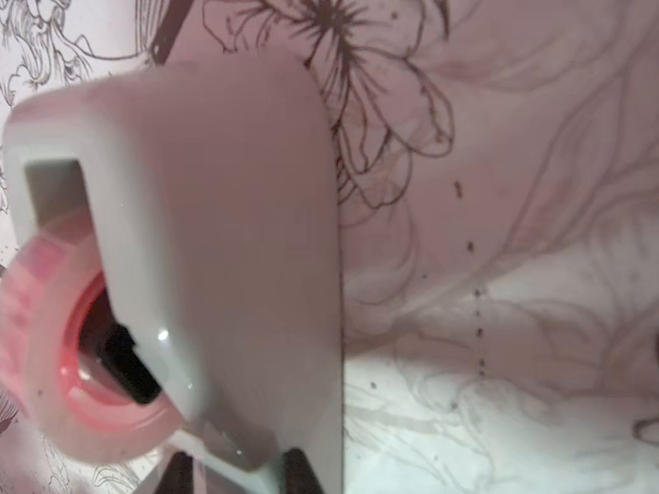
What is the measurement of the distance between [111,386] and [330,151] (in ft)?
0.206

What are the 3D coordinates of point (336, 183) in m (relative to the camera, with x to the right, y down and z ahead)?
(0.001, -0.013, 0.097)

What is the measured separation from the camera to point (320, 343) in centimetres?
10.1

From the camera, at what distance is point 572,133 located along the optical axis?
0.078 meters

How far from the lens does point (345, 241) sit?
102 mm

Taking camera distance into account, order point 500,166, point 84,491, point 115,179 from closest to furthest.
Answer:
point 115,179 < point 500,166 < point 84,491

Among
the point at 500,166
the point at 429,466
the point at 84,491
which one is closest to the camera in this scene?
the point at 500,166

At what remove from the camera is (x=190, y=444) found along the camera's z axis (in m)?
0.103

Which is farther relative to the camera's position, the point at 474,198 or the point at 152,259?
the point at 474,198

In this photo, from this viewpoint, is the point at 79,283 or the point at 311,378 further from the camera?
the point at 311,378

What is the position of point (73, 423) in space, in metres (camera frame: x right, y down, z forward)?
(-0.047, 0.030, 0.071)

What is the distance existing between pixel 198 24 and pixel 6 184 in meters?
0.059

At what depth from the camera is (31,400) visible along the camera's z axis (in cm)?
6.6

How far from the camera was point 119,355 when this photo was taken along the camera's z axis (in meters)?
0.074

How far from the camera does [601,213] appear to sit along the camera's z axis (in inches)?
3.12

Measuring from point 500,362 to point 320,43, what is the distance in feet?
0.230

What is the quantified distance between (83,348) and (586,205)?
87 millimetres

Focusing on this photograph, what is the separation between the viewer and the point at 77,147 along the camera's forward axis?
62 millimetres

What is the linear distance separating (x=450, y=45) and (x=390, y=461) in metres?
0.090

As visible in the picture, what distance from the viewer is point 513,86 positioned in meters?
0.079

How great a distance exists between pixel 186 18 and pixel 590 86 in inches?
3.42

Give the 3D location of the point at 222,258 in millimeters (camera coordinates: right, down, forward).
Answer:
(-19, 2, 72)

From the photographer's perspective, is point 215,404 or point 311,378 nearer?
point 215,404
